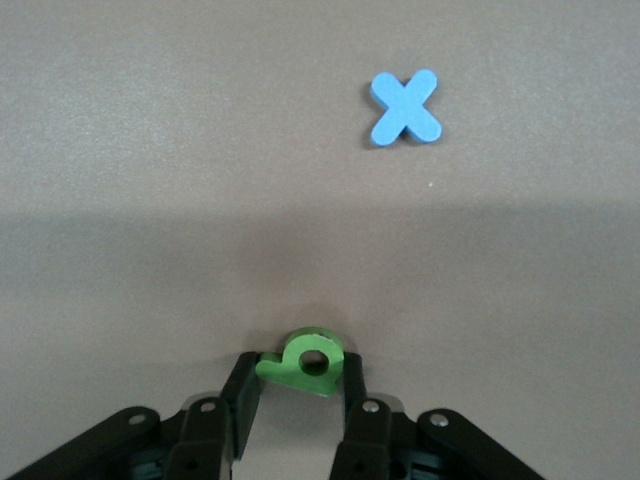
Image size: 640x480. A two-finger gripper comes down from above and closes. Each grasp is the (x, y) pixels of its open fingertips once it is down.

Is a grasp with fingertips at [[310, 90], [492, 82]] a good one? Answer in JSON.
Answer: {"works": true}

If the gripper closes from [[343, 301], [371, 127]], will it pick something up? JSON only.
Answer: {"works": false, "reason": "finger_hits_object"}

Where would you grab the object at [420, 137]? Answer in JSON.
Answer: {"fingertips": [[339, 112], [468, 110]]}

